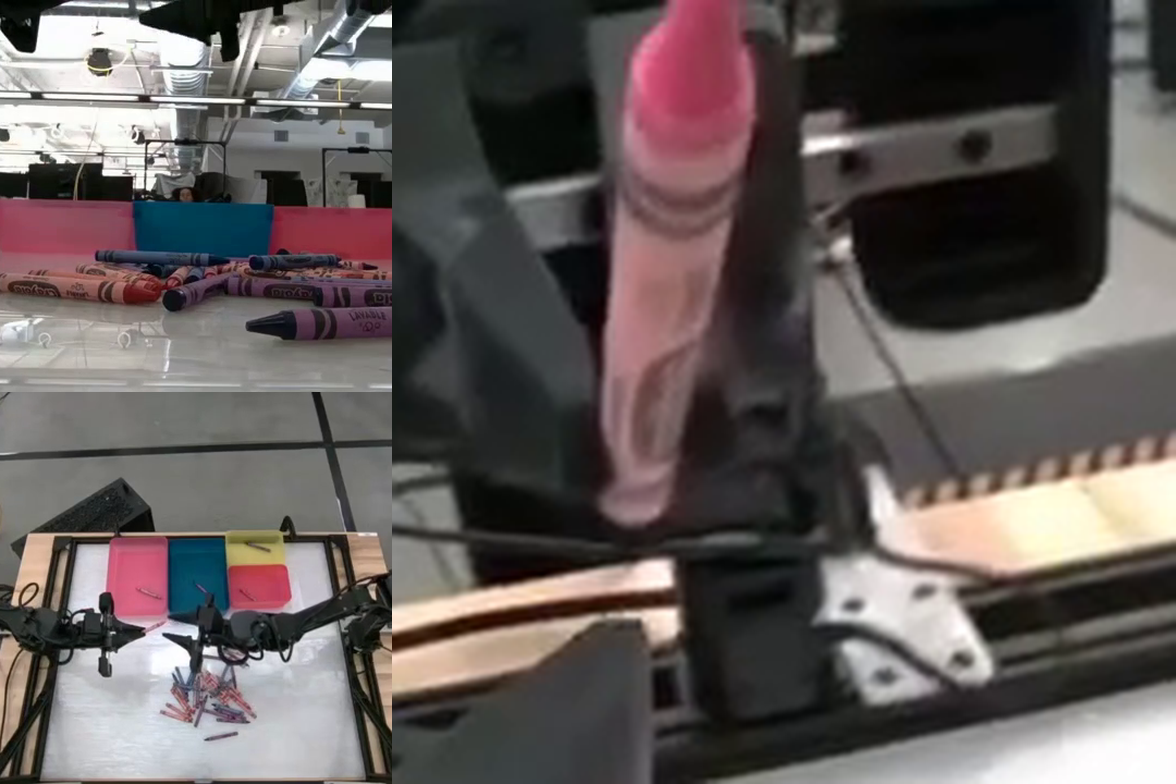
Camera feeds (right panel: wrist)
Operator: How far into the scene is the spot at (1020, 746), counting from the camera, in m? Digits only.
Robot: 0.513
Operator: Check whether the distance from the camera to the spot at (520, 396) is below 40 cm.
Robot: yes
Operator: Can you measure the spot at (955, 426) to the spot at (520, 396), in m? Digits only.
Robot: 2.570
